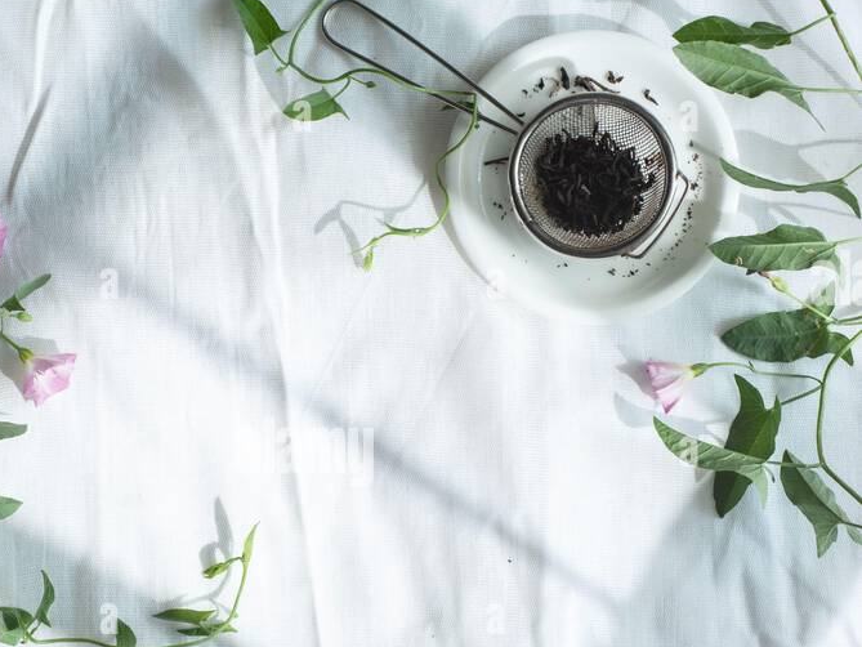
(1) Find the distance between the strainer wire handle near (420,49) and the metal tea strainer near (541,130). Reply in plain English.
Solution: That's roughly 0.054 m.
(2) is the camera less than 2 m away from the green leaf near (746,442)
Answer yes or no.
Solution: yes
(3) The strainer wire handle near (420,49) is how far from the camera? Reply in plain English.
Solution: The camera is 0.752 m from the strainer wire handle near (420,49).
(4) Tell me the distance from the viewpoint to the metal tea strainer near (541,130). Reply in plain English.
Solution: Roughly 0.746 m.
